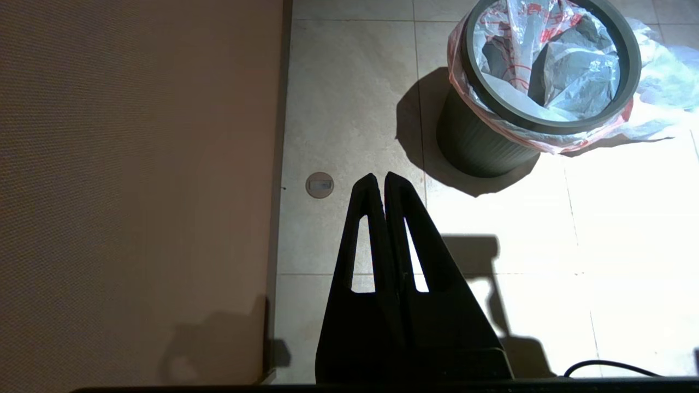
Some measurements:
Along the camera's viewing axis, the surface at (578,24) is twenty-two inches out.
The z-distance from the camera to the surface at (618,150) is thirty-one inches.
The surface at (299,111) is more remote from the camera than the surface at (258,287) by eight inches.
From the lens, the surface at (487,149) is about twenty-five inches away.
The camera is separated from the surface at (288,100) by thirty-two inches.
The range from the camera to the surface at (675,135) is thirty-one inches.
